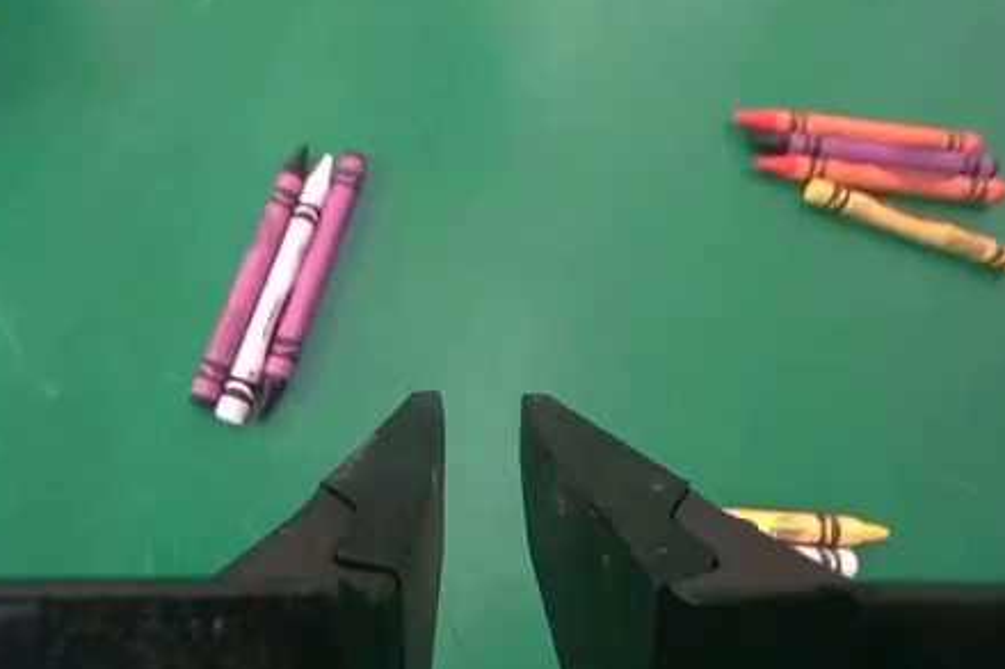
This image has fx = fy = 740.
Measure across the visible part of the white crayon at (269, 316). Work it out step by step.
Physical size ≈ 9.0 cm
Endpoints: (229, 420), (330, 161)
Apparent size = √((330 − 229)² + (420 − 161)²) = 278 px
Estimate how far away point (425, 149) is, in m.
0.258
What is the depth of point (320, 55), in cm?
26.6
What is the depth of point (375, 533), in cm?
6.5
